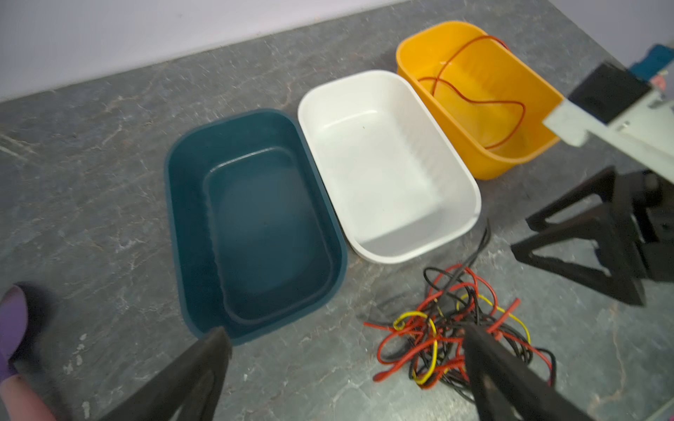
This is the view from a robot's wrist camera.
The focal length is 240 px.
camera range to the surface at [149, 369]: 259 millimeters
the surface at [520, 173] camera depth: 359 millimeters
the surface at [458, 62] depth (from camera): 425 millimeters
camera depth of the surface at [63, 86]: 411 millimeters
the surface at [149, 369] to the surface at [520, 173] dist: 535 millimeters
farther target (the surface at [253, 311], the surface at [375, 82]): The surface at [375, 82]
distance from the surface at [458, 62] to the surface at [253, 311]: 498 millimeters
